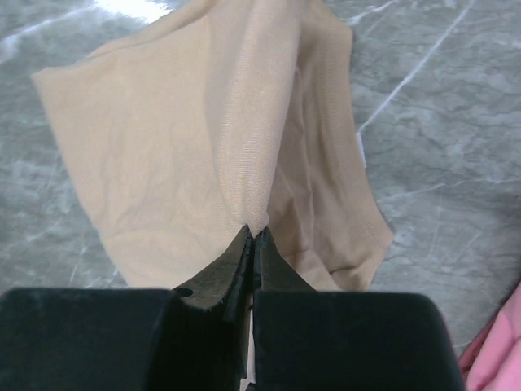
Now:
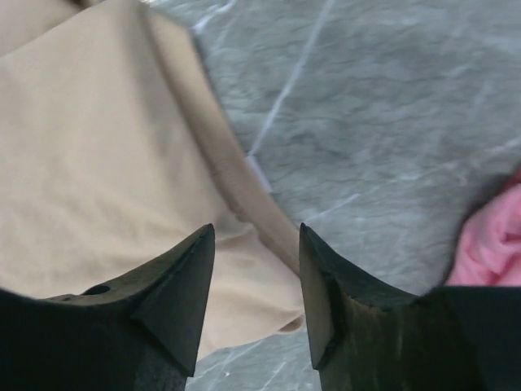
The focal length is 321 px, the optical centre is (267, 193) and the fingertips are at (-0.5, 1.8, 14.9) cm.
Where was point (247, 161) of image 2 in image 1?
[356, 136]
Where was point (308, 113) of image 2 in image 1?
[419, 102]
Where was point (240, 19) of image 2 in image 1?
[387, 18]
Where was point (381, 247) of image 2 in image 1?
[453, 242]
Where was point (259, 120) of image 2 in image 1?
[379, 98]
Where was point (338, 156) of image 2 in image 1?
[434, 145]
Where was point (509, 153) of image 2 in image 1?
out of view
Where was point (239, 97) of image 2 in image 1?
[369, 77]
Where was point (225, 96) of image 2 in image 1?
[359, 73]
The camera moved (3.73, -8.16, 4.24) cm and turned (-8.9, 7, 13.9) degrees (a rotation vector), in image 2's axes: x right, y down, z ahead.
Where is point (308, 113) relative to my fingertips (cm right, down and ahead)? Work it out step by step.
Same point in image 1: (419, 102)
Lens distortion: small
Without the rotation = (419, 102) rotated by (8.9, -7, -13.9) degrees = (350, 20)
Parallax in y = 20 - 113 = -93 px
Pixels from centre = 20 - 193 = -173 px
Depth = (focal length · move down - pixels from centre · move ahead) / parallax = (321 · (-8.16) - (-173) · 4.24) / (-93) = (-2619.36 - (-733.52)) / (-93) = -1885.84 / (-93) = 20.3 cm
Right of the camera = (x - centre x) · depth / focal length = (308 - 267) · 20.3 / 321 = 2.6 cm
Down from the camera = (y - centre y) · depth / focal length = (113 - 193) · 20.3 / 321 = -5.1 cm
From the fingertips = (right, down, depth) - fingertips = (2.6, -5.1, 20.3) - (-0.5, 1.8, 14.9) = (3.1, -6.9, 5.4) cm
Would the fingertips close on that exact spot? no
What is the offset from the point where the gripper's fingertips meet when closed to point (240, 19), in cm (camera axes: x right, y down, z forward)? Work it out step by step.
Same point in image 1: (387, 18)
Lens distortion: small
Without the rotation = (387, 18) rotated by (8.9, -7, -13.9) degrees = (300, -68)
Parallax in y = -68 - 19 = -87 px
Pixels from centre = -68 - 193 = -261 px
Depth = (focal length · move down - pixels from centre · move ahead) / parallax = (321 · (-8.16) - (-261) · 4.24) / (-87) = (-2619.36 - (-1106.64)) / (-87) = -1512.72 / (-87) = 17.4 cm
Right of the camera ≈ -1.5 cm
Down from the camera ≈ -9.6 cm
From the fingertips = (right, down, depth) - fingertips = (-1.5, -9.6, 17.4) - (-0.5, 1.8, 14.9) = (-1.0, -11.4, 2.5) cm
Would the fingertips close on that exact spot? no
